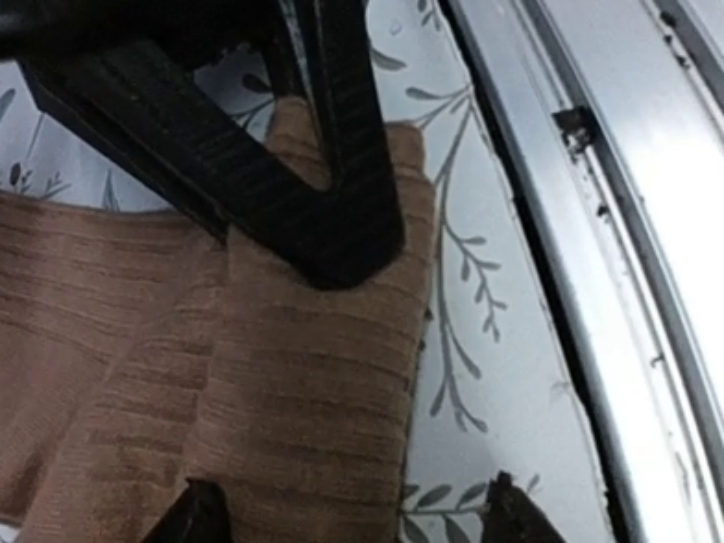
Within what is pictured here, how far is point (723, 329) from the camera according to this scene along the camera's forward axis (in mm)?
97

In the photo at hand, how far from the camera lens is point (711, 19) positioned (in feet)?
0.37

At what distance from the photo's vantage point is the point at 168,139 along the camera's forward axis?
9.2 cm

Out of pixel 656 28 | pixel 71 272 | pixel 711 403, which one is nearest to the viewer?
pixel 711 403

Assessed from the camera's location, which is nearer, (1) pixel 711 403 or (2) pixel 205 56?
(1) pixel 711 403

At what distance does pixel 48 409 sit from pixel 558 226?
12.0cm

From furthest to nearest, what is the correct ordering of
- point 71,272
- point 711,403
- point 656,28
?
point 71,272 > point 656,28 > point 711,403

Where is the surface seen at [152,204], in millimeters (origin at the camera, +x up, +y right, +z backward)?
(16, -53, -152)

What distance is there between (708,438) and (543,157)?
0.201 ft

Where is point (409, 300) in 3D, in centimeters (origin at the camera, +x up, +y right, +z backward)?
(-0.5, 0.8, -10.5)

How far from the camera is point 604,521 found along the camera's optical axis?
0.10 metres

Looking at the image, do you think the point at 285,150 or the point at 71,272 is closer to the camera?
the point at 285,150

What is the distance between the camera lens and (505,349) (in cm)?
11.0

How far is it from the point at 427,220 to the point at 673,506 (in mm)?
66

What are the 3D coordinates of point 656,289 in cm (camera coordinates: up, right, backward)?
(-0.4, 5.3, -10.4)

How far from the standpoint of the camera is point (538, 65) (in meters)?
0.13

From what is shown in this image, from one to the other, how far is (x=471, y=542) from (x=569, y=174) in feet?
0.23

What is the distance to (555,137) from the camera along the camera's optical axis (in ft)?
0.39

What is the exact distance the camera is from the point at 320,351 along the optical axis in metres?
0.10

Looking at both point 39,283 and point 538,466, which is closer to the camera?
point 538,466

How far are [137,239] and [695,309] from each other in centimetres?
12.2

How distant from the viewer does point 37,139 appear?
180 millimetres

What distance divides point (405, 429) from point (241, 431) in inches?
1.25
